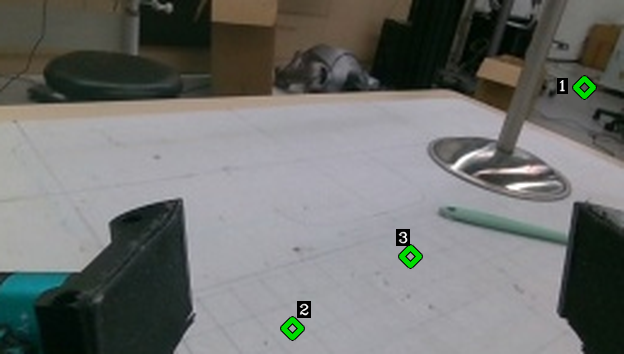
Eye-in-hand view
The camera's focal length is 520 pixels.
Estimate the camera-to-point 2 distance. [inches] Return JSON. {"value_in": 10.1}
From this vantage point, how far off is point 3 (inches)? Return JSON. {"value_in": 13.4}
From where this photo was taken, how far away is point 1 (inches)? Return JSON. {"value_in": 148.2}
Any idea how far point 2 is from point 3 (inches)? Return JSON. {"value_in": 4.5}
